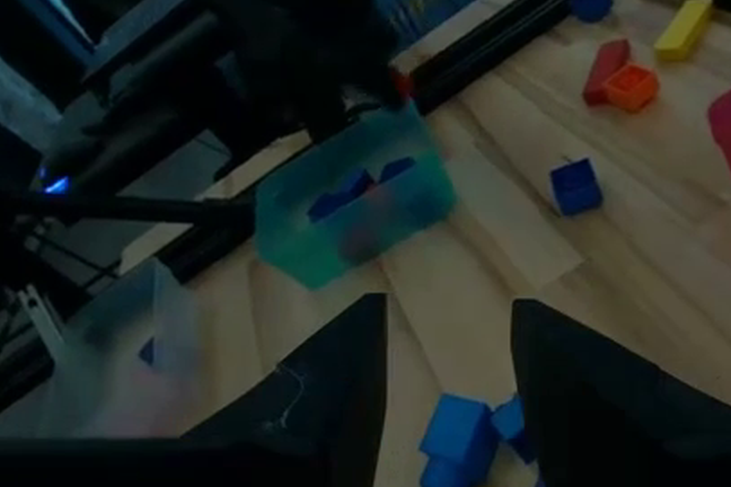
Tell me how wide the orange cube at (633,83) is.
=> roughly 40 mm
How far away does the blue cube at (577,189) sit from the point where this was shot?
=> roughly 440 mm
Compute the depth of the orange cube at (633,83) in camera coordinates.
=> roughly 491 mm
